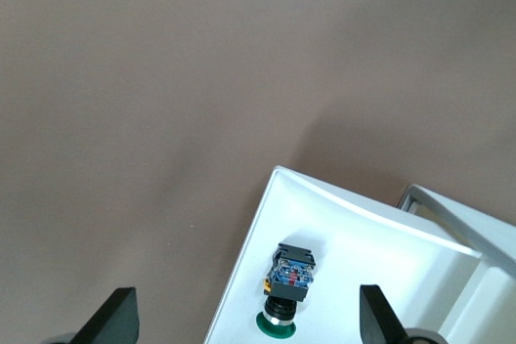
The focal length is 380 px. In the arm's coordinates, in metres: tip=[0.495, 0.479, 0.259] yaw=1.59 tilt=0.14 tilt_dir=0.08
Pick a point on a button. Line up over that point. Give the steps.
Button: pixel (288, 284)
Where the gripper would land: (258, 150)
Gap right in the image ≈ 0.026 m
Gap up in the image ≈ -0.097 m
Image right, in the arm's axes = (cos(yaw), sin(yaw)) = (cos(1.59), sin(1.59)) = (-0.019, 1.000)
Image up, in the arm's axes = (-sin(yaw), cos(yaw)) = (-1.000, -0.019)
Move = gap right × image right + gap up × image up = 0.026 × (-0.019, 1.000) + (-0.097) × (-1.000, -0.019) = (0.097, 0.028) m
Goal = tip + move = (0.495, 0.479) + (0.097, 0.028) = (0.592, 0.507) m
Length of the move = √(0.097² + 0.028²) = 0.101 m
Already lined up (within 0.02 m)? 0.101 ≥ 0.02, so no
